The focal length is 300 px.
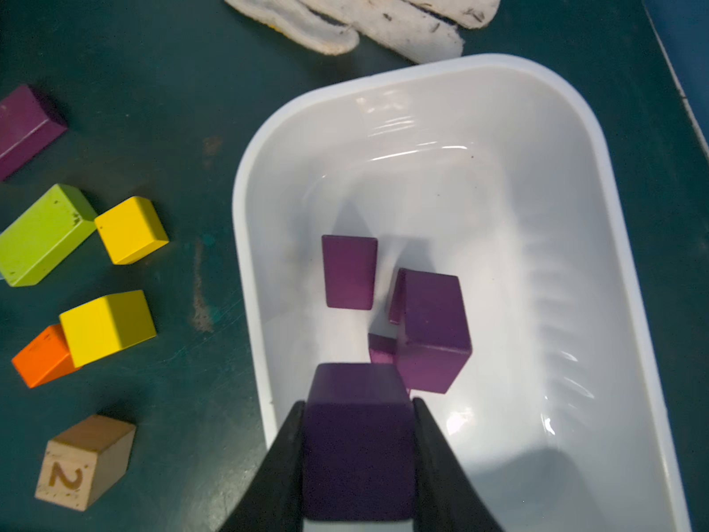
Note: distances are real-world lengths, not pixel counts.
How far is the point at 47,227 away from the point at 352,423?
226 mm

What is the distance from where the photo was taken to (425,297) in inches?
5.97

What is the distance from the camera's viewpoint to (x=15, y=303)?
199 mm

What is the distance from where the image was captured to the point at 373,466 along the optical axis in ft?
0.26

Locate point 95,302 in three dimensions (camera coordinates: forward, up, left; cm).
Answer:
(16.8, -1.9, 14.7)

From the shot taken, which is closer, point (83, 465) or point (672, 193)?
point (83, 465)

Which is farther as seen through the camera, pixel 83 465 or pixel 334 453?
pixel 83 465

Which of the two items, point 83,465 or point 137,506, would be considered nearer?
point 83,465

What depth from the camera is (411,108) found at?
0.496ft

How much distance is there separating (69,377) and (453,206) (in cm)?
27.2

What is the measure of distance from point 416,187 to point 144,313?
191mm

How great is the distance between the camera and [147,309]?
0.20 meters

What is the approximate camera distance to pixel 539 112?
139 mm

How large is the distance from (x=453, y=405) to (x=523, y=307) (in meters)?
0.07

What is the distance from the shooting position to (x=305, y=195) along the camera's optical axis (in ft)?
0.62

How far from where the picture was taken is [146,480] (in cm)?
19.7

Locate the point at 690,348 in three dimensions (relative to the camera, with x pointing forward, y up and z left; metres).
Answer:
(0.188, -0.047, -0.207)

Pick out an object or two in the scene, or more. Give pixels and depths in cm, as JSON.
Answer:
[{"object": "white oblong plastic bin", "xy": [617, 221], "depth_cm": 12.5}, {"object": "matte dark-purple painted cube", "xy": [358, 455], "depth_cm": 7.8}]
